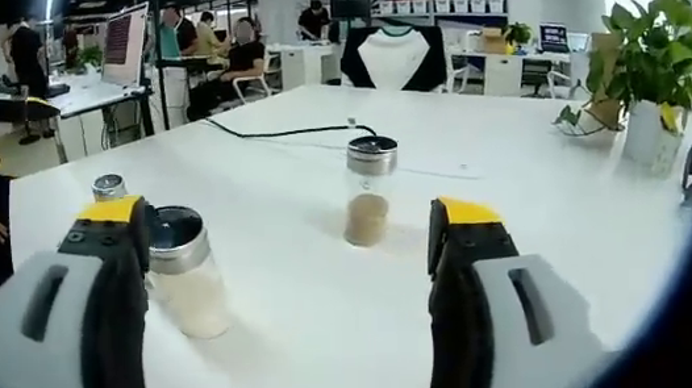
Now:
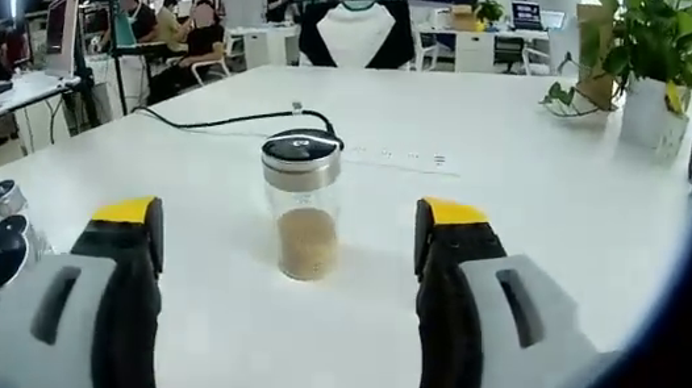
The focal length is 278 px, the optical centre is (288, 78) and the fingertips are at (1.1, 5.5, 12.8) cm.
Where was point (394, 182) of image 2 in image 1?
[422, 184]
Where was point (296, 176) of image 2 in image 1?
[368, 164]
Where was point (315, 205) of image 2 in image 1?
[373, 192]
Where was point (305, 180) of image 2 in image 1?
[374, 167]
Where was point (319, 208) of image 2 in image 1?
[376, 194]
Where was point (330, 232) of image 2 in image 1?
[385, 209]
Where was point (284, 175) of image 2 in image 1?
[361, 163]
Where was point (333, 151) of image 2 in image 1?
[394, 148]
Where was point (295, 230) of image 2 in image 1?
[363, 206]
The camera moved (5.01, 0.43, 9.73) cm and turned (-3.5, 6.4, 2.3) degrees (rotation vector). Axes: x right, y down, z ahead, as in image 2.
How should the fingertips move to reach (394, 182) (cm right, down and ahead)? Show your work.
Same point in image 1: (422, 184)
Lens distortion: too large to triangulate
Estimated depth ≈ 31.1 cm
Right of the camera ≈ 13.2 cm
Down from the camera ≈ 13.0 cm
Offset = (right, down, depth) − fingertips = (13.2, 13.0, 31.1) − (1.1, 5.5, 12.8) = (12.1, 7.5, 18.3) cm
Is that point where the fingertips would close? no
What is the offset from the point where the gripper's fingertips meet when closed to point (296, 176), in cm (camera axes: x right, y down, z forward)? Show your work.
Same point in image 1: (368, 164)
Lens distortion: too large to triangulate
Estimated depth ≈ 16.7 cm
Right of the camera ≈ 0.5 cm
Down from the camera ≈ 6.2 cm
Offset = (right, down, depth) − fingertips = (0.5, 6.2, 16.7) − (1.1, 5.5, 12.8) = (-0.6, 0.7, 3.9) cm
Is that point where the fingertips would close? no
